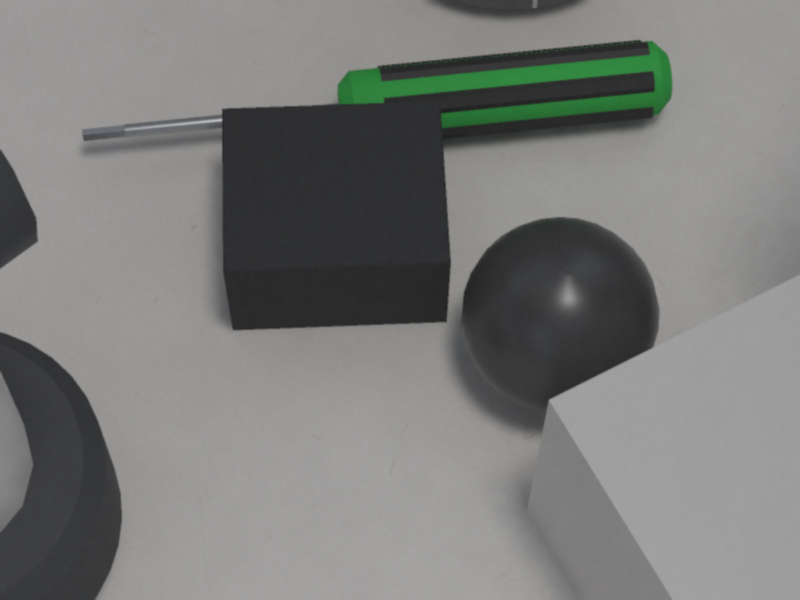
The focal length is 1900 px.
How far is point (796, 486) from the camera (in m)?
0.351
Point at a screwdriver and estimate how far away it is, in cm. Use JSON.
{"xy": [496, 90], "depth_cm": 44.2}
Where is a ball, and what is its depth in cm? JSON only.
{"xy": [556, 309], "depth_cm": 39.1}
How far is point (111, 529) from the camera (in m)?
0.396
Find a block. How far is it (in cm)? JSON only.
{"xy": [335, 215], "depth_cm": 41.2}
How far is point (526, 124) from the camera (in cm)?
44.7
